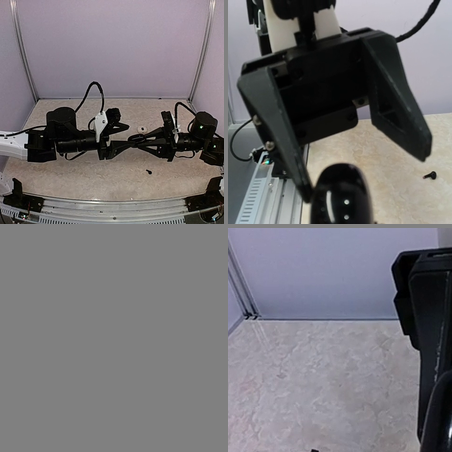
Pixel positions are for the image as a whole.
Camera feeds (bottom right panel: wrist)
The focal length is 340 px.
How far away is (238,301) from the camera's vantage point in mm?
911

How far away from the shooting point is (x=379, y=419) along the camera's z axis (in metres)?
0.498

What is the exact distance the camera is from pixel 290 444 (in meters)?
0.505

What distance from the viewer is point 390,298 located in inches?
29.62

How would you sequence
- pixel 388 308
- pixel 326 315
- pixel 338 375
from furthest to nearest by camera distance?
pixel 326 315, pixel 388 308, pixel 338 375

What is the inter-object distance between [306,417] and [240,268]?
1.634ft

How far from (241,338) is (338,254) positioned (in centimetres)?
30.9

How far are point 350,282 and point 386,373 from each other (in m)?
0.276

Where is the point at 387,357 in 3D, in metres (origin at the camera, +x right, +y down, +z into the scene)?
(0.084, 0.032, 0.600)

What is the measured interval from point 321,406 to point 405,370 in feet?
0.504

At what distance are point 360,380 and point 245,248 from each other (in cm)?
47.4

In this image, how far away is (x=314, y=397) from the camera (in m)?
0.573

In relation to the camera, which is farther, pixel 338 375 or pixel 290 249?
pixel 290 249

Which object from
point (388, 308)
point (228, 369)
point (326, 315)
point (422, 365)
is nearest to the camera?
point (422, 365)

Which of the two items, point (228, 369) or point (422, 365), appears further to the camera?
point (228, 369)

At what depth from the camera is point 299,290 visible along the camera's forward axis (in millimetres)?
842

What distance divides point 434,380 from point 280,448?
16.90 inches

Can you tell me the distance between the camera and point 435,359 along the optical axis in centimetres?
12.8

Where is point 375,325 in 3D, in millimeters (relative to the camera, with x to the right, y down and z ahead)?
(72, -30, 691)

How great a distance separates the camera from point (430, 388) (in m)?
0.124

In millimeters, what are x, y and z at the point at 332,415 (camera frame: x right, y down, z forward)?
(-13, 120, 530)

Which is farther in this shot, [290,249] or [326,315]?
[326,315]

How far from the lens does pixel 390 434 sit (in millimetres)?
470
